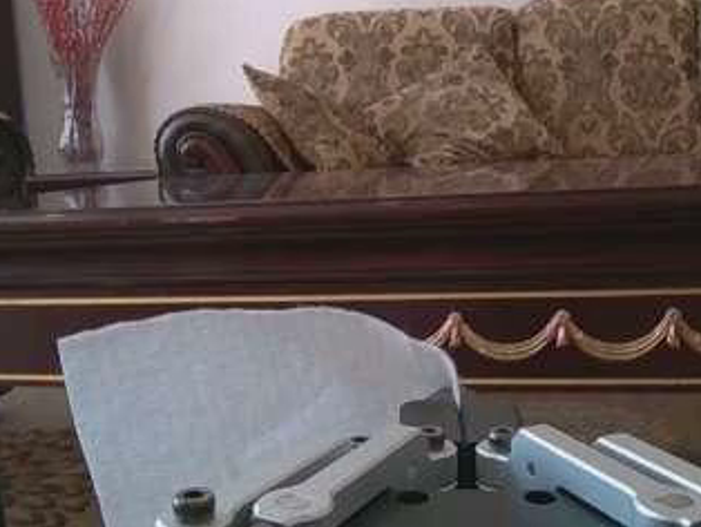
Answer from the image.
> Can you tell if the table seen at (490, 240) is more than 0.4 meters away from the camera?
Yes.
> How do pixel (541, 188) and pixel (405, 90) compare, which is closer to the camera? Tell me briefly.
Closer: pixel (541, 188)
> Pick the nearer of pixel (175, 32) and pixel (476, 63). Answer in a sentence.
Pixel (476, 63) is nearer the lens.
